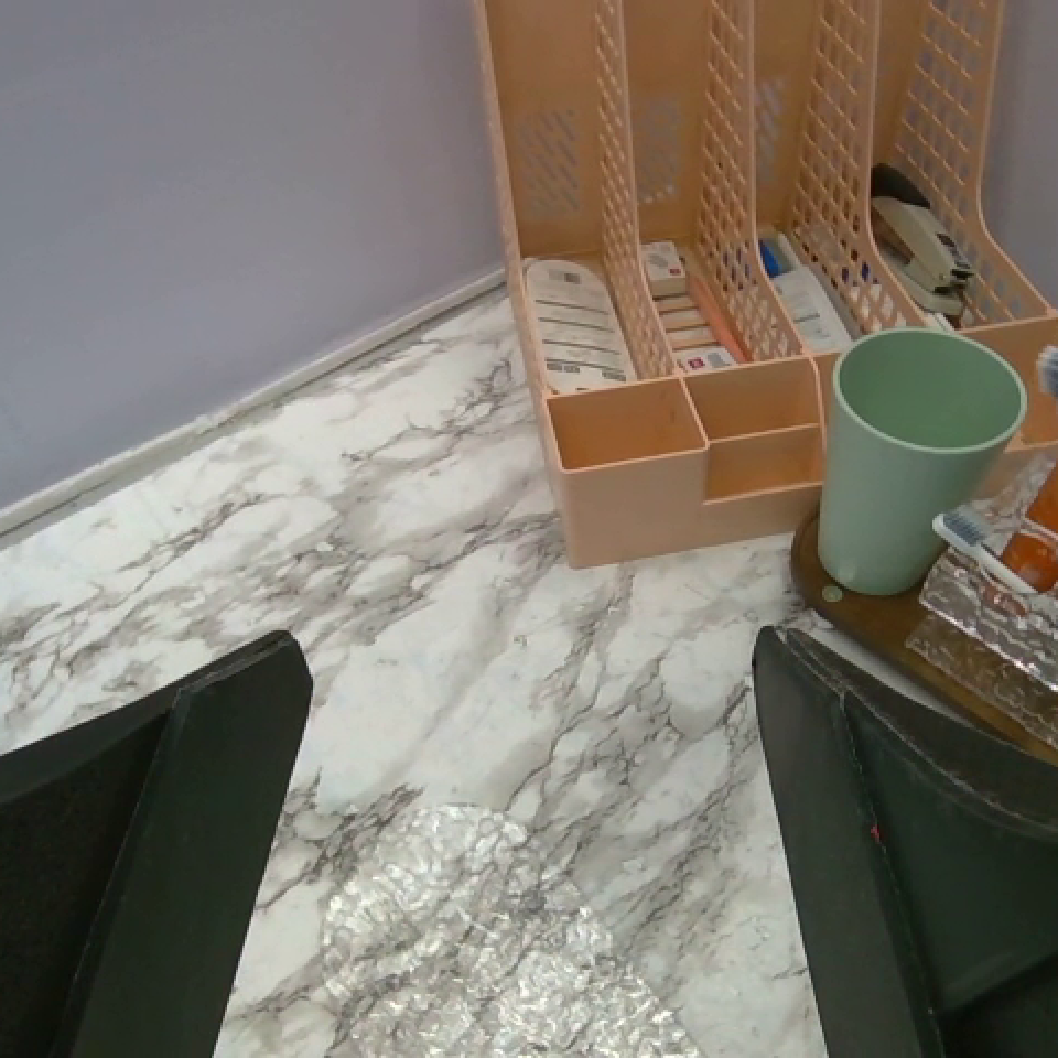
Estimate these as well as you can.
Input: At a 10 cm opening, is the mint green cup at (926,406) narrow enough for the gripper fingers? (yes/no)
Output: yes
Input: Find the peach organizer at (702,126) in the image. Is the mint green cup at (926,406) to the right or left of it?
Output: right
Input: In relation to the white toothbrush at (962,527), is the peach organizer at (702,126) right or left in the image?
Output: left
